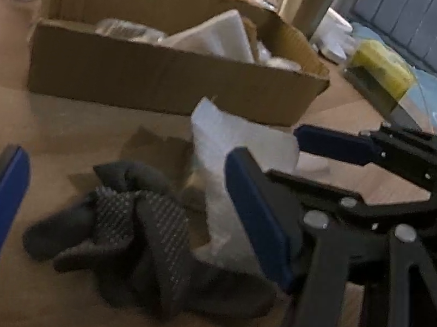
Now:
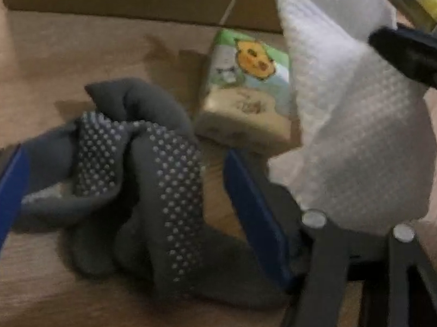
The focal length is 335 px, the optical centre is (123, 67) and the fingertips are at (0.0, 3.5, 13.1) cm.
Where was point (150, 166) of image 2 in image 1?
[151, 220]
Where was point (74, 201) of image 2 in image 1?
[98, 248]
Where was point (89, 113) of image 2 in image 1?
[100, 187]
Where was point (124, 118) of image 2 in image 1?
[127, 189]
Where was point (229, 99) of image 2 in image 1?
[207, 179]
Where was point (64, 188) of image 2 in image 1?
[89, 242]
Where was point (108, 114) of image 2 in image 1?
[113, 187]
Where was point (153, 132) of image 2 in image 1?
[150, 198]
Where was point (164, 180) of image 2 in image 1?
[162, 230]
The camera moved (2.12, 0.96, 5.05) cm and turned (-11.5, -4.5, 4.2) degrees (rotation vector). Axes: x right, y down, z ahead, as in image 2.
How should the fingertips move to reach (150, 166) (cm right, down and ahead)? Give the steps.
Same point in image 1: (151, 220)
Lens distortion: too large to triangulate
Depth by eye ~ 11.5 cm
Right of the camera = (x - centre x) * depth / focal length = (150 - 123) * 11.5 / 335 = 0.9 cm
Down from the camera = (y - centre y) * depth / focal length = (166 - 67) * 11.5 / 335 = 3.4 cm
Offset = (right, down, depth) - fingertips = (0.9, 3.4, 11.5) - (0.0, 3.5, 13.1) = (0.9, -0.1, -1.6) cm
Is that point where the fingertips would close? yes
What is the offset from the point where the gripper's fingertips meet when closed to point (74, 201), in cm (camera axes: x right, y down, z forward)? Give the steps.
Same point in image 1: (98, 248)
Lens distortion: significant, but it mostly cancels in the depth
Corrected for the turn = (98, 248) rotated by (11.5, 4.5, -4.2) degrees = (135, 169)
Parallax in x = 135 - 74 = 61 px
Pixels from centre = 135 - 123 = 12 px
Depth = (focal length * move right - pixels from centre * move ahead) / parallax = (335 * 2.12 - 12 * 5.05) / 61 = (710.2 - 60.6) / 61 = 649.6 / 61 = 10.6 cm
Right of the camera ~ -1.7 cm
Down from the camera ~ 4.5 cm
Offset = (right, down, depth) - fingertips = (-1.7, 4.5, 10.6) - (0.0, 3.5, 13.1) = (-1.7, 1.0, -2.5) cm
Is that point where the fingertips would close? maybe
